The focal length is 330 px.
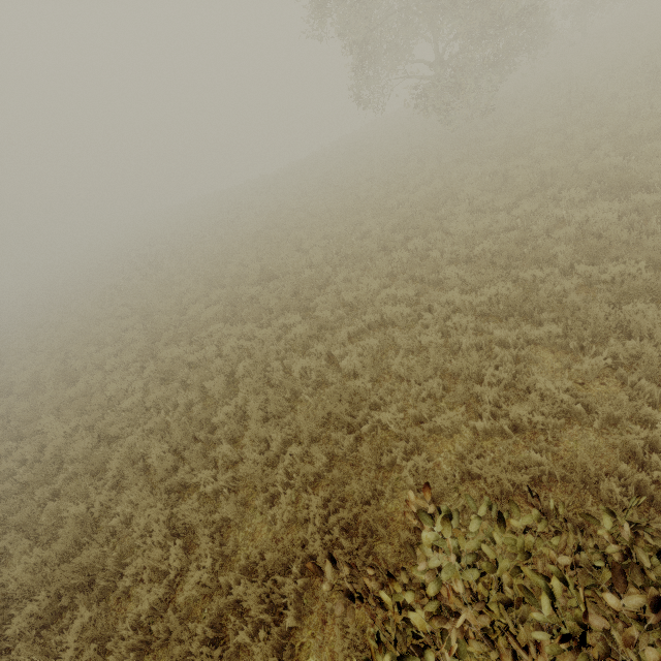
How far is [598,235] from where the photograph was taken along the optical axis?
740 centimetres

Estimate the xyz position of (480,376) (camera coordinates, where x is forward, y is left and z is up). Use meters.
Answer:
(5.75, -2.62, -0.80)

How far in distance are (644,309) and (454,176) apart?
10025mm

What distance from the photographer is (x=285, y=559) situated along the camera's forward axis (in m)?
4.52

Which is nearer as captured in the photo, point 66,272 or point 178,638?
point 178,638

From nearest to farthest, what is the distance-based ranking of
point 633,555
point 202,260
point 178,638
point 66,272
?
point 633,555, point 178,638, point 202,260, point 66,272

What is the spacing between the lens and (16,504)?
7625 mm

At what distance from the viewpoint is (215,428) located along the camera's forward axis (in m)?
7.52

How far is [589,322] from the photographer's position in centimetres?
548

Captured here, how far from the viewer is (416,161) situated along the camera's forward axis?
53.4ft

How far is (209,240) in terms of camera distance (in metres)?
22.6

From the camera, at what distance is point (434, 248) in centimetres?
978

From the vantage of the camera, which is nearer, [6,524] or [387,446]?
[387,446]

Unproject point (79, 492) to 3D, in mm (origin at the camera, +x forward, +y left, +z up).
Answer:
(7141, 5434, -3492)

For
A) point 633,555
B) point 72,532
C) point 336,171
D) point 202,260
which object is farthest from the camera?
point 336,171

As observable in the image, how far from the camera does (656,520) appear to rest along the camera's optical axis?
135 inches

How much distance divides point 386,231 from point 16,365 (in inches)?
770

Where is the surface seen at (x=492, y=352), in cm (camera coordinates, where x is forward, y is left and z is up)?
(621, -304, -42)

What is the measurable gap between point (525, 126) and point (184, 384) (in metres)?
17.2

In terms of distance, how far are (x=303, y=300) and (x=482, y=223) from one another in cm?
546

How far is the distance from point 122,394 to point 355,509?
854 cm

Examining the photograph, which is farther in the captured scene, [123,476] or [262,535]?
[123,476]
